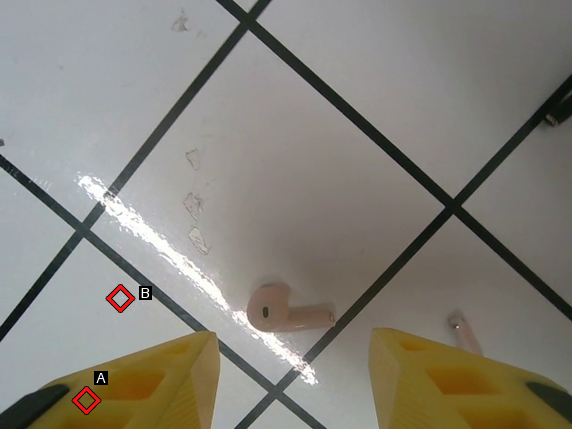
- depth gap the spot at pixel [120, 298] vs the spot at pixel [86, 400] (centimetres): 8.0
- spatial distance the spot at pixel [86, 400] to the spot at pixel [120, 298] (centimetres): 8.6
